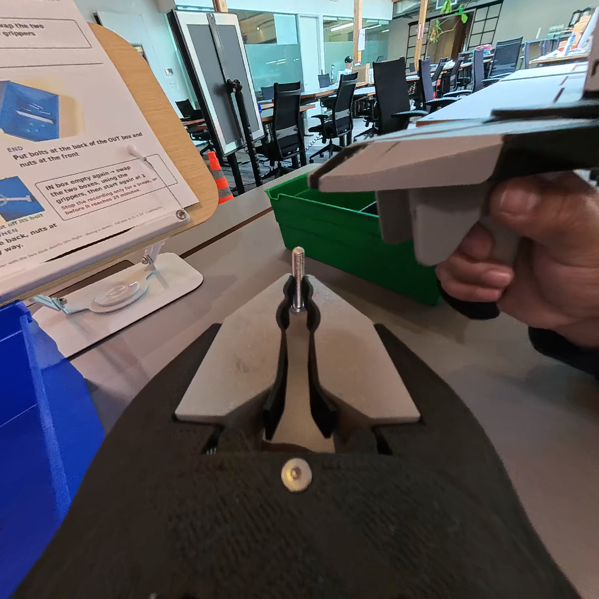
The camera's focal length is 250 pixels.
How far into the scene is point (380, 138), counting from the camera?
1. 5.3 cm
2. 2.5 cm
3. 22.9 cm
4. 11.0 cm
4

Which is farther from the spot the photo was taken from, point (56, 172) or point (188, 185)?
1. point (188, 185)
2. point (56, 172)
1

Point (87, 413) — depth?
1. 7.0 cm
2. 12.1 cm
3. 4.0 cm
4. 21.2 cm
4

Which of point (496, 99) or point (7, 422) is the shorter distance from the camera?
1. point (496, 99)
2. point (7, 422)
2

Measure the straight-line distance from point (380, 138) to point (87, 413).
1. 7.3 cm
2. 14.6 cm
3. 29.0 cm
3

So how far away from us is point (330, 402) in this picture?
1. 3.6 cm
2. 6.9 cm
2

